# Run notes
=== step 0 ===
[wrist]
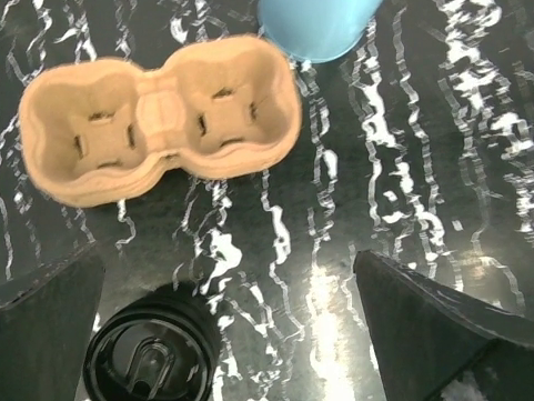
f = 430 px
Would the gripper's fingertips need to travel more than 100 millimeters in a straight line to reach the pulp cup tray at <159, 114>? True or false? true
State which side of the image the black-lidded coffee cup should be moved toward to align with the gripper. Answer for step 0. right
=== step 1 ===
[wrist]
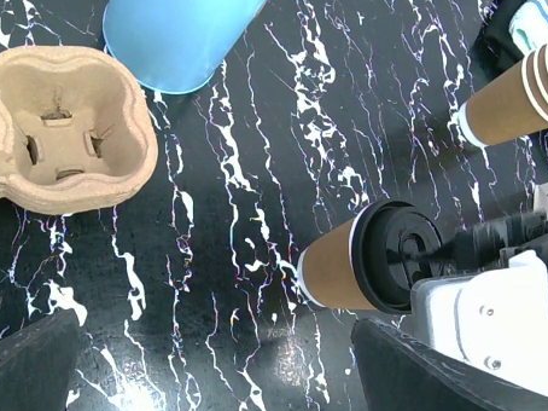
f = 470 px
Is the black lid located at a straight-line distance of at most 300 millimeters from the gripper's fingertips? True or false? true
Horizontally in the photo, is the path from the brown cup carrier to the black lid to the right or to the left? right
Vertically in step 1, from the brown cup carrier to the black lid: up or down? down
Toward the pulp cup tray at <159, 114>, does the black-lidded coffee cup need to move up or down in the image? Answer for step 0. up
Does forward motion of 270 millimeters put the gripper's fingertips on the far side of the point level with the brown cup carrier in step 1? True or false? true
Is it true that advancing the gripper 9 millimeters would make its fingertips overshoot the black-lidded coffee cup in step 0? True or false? false
